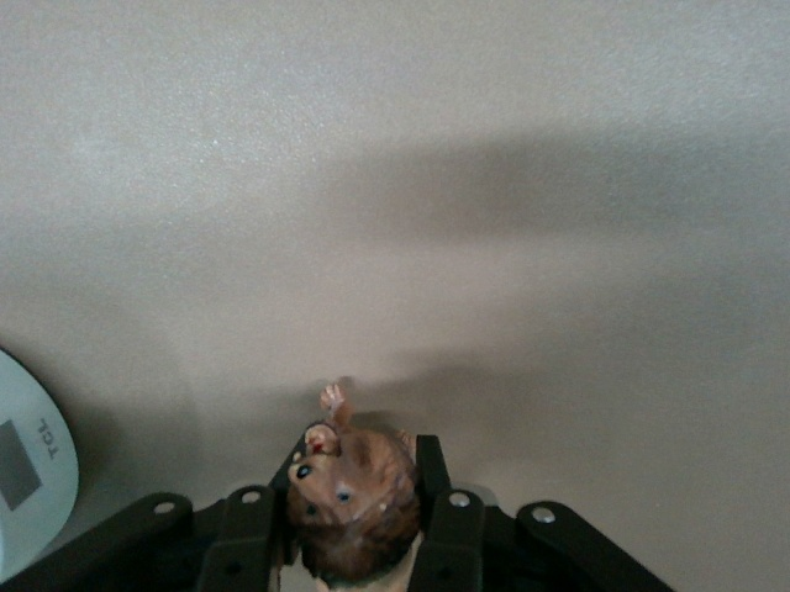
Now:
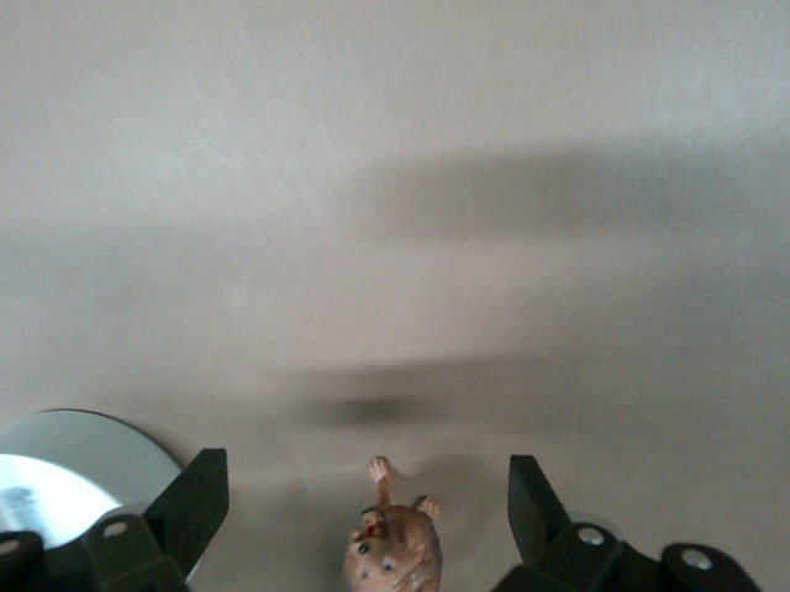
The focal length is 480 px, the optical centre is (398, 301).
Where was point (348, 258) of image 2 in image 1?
[230, 96]
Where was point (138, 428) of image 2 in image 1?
out of view
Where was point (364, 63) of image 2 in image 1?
out of view
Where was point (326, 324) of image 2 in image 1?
[208, 188]
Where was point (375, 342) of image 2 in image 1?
[271, 209]
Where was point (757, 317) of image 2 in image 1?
[741, 166]
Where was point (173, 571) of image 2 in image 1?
on the gripper
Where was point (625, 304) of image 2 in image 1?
[579, 150]
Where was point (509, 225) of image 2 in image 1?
[430, 45]
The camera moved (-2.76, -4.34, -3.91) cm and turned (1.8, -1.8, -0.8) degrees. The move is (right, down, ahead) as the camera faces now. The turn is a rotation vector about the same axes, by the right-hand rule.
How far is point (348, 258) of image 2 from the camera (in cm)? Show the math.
In image 1: (230, 96)
Lens distortion: small
Corrected for the turn = (230, 96) rotated by (-1.8, 1.8, 0.8) degrees = (251, 113)
Shift in y = 113 - 258 = -145 px
Pixels from centre = 113 - 301 = -188 px
Depth = (focal length * move down - pixels from centre * move ahead) / shift = (480 * (-4.34) - (-188) * (-3.91)) / (-145) = (-2083.2 - 735.08) / (-145) = -2818.28 / (-145) = 19.4 cm
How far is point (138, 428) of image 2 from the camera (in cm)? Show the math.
In image 1: out of view, so can't triangulate
Depth ~ 21.9 cm
